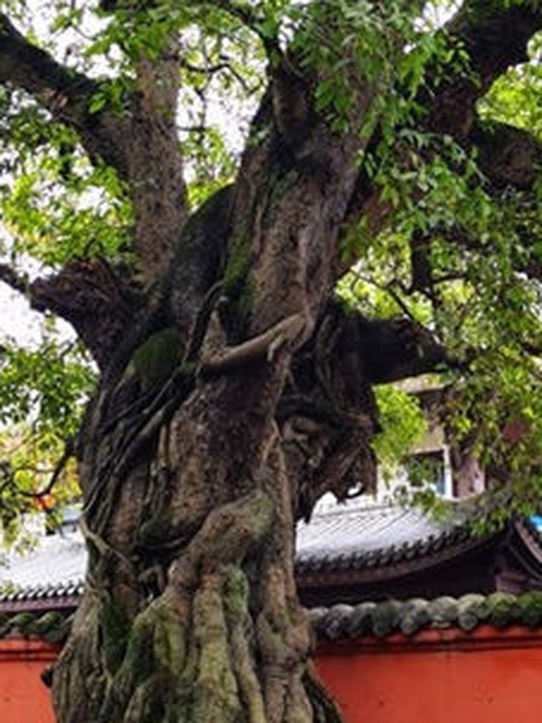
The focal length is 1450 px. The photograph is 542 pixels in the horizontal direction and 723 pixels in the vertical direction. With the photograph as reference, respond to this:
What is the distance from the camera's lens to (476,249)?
8509mm

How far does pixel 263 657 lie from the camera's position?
7.61 metres

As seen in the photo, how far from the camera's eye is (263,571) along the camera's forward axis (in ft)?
26.0

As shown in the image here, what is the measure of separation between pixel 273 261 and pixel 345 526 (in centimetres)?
834

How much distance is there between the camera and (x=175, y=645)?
7.30m

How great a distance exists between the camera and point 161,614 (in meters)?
7.45

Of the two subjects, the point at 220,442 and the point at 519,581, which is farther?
the point at 519,581

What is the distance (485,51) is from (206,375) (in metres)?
2.37

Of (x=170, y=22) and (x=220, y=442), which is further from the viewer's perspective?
(x=220, y=442)

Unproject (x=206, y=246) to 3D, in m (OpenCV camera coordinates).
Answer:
(-0.37, -0.67, 8.48)

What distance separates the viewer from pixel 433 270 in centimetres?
1031

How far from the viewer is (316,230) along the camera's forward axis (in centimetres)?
757

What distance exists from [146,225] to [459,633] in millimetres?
3246

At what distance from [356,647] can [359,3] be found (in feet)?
14.3

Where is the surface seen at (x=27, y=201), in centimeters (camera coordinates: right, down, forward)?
(-208, -137, 1250)

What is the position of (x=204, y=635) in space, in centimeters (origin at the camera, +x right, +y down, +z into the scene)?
(-34, 140, 736)

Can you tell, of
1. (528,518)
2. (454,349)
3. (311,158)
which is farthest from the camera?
(528,518)

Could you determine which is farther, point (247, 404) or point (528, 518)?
point (528, 518)

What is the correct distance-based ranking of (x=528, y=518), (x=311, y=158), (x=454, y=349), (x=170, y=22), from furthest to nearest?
(x=528, y=518) > (x=454, y=349) > (x=311, y=158) > (x=170, y=22)

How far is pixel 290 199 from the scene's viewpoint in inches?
296

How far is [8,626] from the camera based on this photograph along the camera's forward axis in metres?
9.68

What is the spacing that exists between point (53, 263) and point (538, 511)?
13.8 ft

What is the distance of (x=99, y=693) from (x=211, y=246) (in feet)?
8.57
